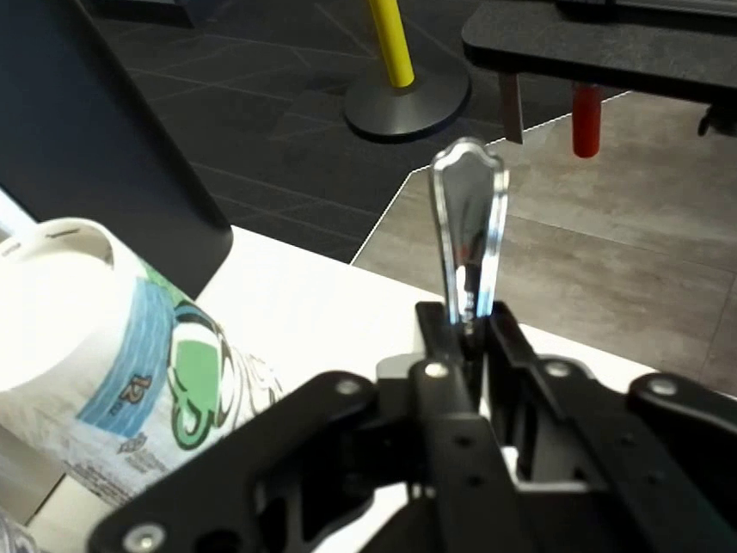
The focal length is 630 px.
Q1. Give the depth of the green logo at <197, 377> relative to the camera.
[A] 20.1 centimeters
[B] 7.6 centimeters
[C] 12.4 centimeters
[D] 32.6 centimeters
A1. [A] 20.1 centimeters

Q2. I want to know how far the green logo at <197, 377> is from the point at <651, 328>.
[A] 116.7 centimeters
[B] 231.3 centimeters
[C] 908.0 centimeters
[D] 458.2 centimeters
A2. [A] 116.7 centimeters

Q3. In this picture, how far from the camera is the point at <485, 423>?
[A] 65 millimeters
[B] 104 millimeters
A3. [B] 104 millimeters

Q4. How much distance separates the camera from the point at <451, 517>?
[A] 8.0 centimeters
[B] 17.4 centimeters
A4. [A] 8.0 centimeters

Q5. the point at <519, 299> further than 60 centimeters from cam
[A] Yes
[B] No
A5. [A] Yes

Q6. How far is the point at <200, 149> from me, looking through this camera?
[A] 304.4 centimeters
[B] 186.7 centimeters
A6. [B] 186.7 centimeters

